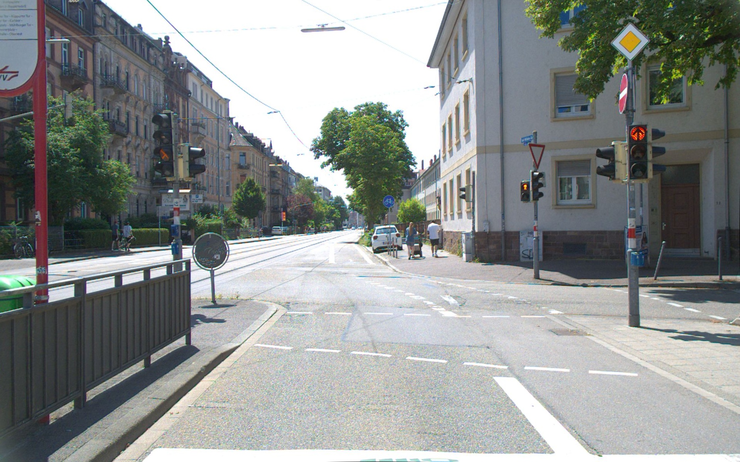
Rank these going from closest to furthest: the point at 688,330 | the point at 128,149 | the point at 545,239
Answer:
the point at 688,330 → the point at 545,239 → the point at 128,149

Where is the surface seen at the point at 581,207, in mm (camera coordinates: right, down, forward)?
(7254, -673, 22040)

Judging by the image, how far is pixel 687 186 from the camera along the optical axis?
21.3 metres

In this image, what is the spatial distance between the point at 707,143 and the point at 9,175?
35591 millimetres

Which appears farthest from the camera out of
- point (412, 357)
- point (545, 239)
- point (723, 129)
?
point (545, 239)

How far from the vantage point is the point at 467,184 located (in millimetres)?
23390

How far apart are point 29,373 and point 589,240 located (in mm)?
20427

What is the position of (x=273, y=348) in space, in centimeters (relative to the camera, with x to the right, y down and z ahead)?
(-131, 146, 789)

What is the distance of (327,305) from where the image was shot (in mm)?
11829

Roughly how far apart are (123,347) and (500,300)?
888 centimetres

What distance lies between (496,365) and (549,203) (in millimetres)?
16289

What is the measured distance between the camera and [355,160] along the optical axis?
52.1 m

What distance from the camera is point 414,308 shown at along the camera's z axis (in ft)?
38.7

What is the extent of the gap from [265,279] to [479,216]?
29.9ft

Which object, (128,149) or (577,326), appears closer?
(577,326)

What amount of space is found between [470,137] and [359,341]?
57.1ft

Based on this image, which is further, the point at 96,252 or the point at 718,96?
the point at 96,252

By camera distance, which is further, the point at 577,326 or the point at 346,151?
the point at 346,151

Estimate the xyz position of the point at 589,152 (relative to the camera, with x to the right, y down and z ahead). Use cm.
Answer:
(752, -252, 2193)

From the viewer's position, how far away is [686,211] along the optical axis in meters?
21.3

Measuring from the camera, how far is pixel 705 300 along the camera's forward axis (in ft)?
40.2

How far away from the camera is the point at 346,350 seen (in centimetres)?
789

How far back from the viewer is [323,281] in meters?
17.3
